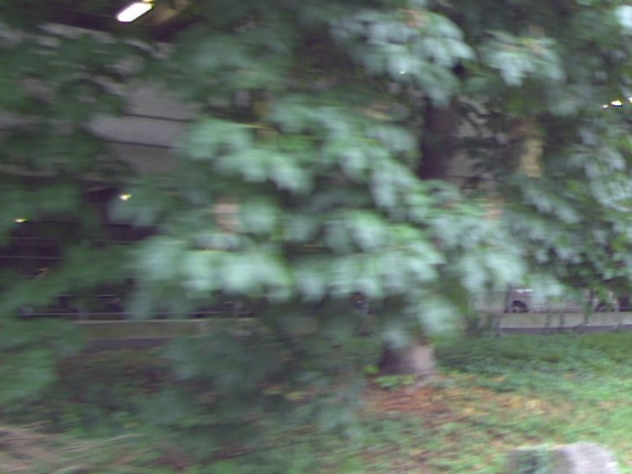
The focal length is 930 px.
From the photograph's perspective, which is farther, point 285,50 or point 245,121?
point 285,50

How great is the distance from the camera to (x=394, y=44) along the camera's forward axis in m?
4.38

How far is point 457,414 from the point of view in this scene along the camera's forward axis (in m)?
6.99

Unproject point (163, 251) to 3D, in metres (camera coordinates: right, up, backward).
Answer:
(-0.62, -0.06, -4.17)

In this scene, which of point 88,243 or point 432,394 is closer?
point 88,243

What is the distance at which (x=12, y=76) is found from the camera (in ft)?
18.5

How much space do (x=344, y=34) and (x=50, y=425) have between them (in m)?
3.51

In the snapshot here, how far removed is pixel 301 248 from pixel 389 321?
54 centimetres

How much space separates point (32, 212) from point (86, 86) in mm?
767

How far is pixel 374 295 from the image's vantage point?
426 centimetres

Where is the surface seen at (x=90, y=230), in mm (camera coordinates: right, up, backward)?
(-1374, 34, -6343)

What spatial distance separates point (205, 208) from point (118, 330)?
7.12 metres

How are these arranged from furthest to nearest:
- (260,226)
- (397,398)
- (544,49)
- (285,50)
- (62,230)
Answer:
(397,398) > (62,230) > (285,50) > (544,49) > (260,226)

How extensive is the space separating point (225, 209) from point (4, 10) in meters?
2.42

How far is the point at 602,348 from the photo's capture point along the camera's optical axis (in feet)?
39.0

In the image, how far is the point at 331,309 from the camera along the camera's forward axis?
4.54m

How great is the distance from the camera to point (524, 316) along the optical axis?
13929 millimetres

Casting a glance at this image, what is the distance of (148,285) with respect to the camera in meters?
4.18

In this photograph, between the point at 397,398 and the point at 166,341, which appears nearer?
the point at 166,341

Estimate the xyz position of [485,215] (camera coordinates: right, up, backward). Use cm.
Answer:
(87, 11, -473)

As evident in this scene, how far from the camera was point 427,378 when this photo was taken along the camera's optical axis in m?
7.90

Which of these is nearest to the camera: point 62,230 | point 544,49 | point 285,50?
point 544,49

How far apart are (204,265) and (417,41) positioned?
57.3 inches
